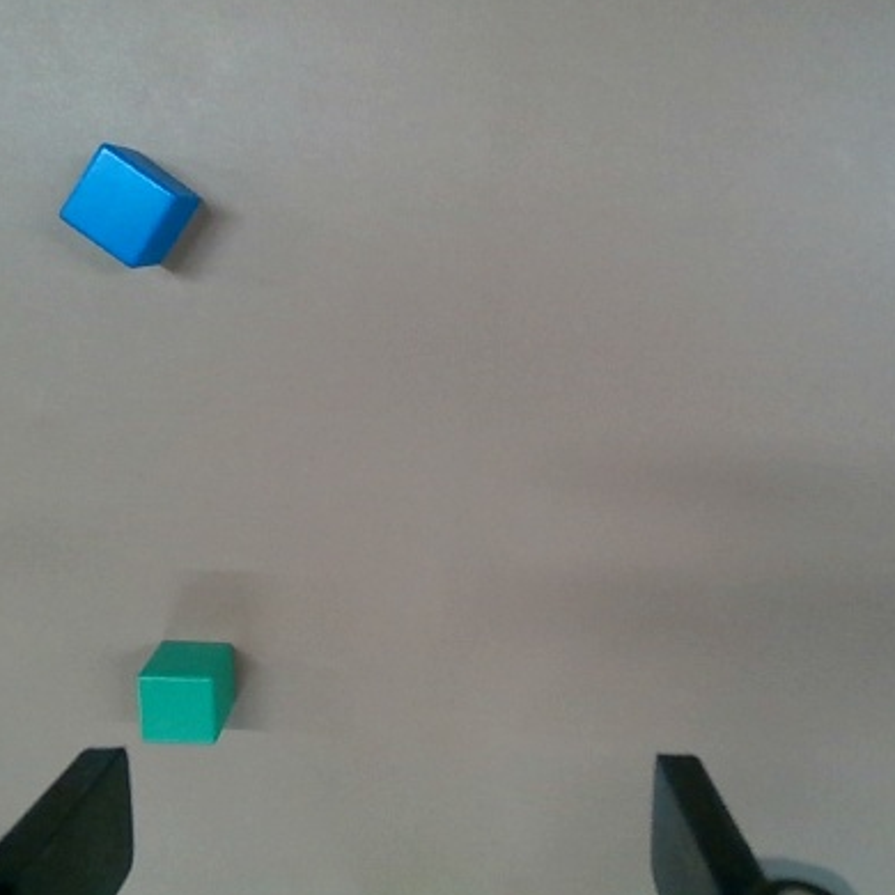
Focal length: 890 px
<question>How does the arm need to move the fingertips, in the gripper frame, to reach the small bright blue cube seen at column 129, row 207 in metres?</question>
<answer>left 0.168 m, up 0.157 m, forward 0.346 m</answer>
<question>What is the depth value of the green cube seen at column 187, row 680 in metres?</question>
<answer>0.571 m</answer>
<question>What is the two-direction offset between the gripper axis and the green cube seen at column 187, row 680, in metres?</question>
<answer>left 0.162 m, down 0.133 m</answer>
